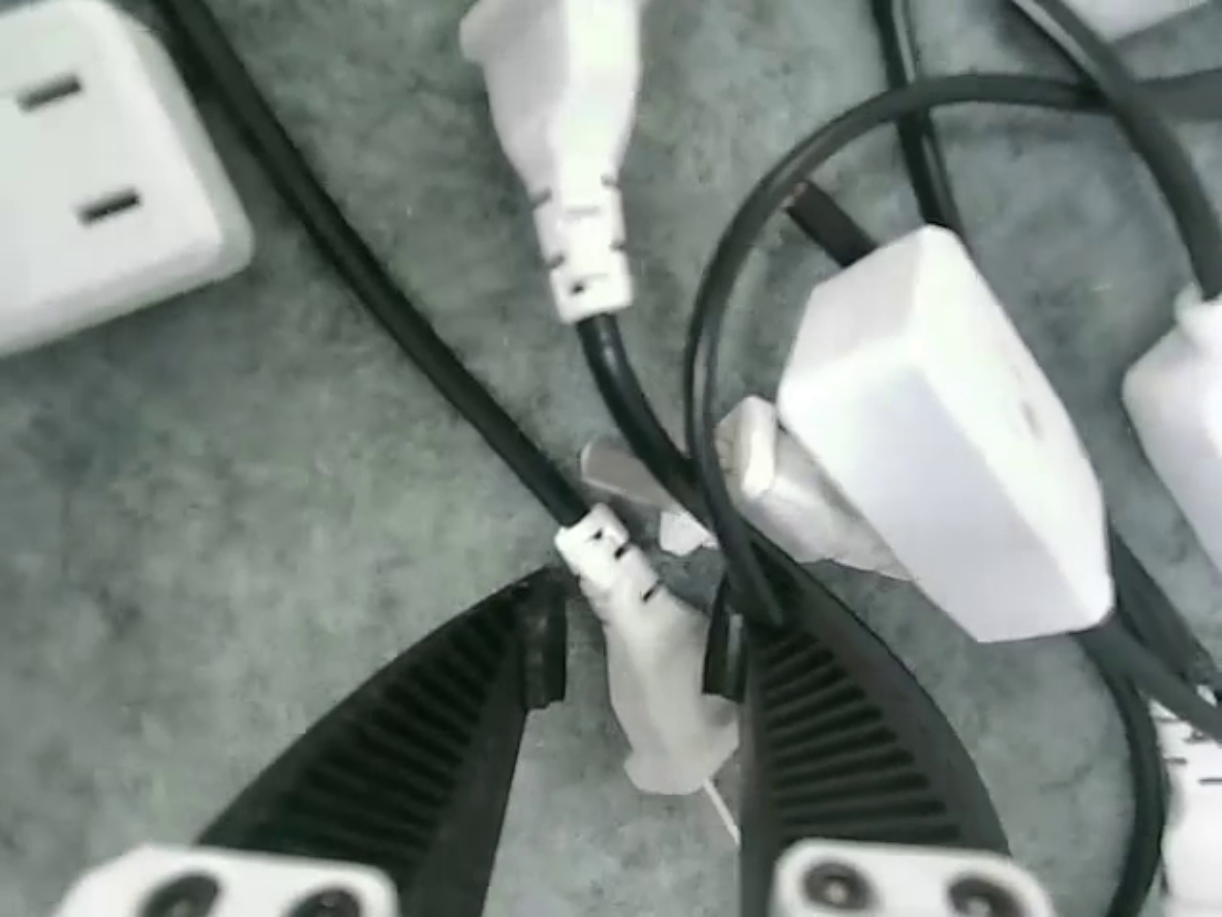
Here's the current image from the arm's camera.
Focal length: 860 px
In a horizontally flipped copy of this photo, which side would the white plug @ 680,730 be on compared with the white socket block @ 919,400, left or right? right
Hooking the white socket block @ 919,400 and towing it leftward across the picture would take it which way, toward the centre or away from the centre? toward the centre
